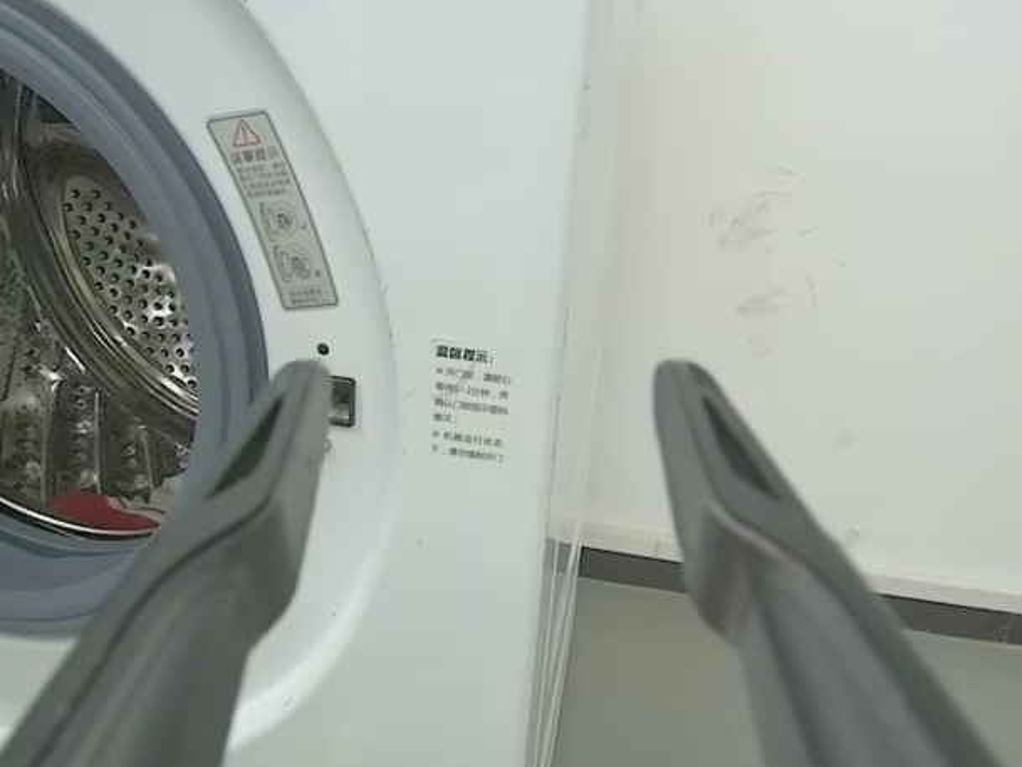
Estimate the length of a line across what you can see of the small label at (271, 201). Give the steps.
Physical size: about 8.2 cm
Edge pixels: (236, 115), (315, 306)
Size in the image = sqrt((315 - 236)^2 + (306 - 115)^2) = 207 px
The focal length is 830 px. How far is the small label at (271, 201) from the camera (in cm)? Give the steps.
Depth = focal length * physical size / size in the image = 830 * 8.2 / 207 = 32.9 cm
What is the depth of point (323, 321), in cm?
34.8
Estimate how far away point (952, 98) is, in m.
0.812
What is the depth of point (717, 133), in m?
0.873
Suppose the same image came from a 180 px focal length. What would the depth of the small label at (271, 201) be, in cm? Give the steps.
Depth = focal length * physical size / size in the image = 180 * 8.2 / 207 = 7.1 cm
